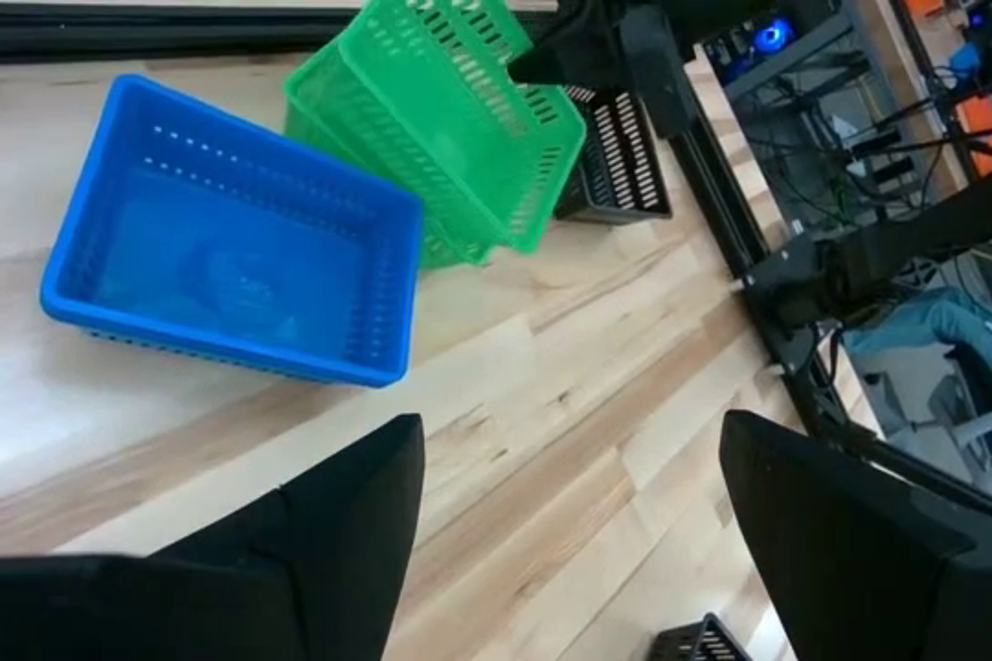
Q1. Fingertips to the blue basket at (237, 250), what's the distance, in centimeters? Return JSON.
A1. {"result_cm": 28.5}

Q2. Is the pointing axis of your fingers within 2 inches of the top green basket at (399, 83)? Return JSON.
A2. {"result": false}

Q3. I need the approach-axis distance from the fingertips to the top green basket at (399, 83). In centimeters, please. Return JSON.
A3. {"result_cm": 33.3}

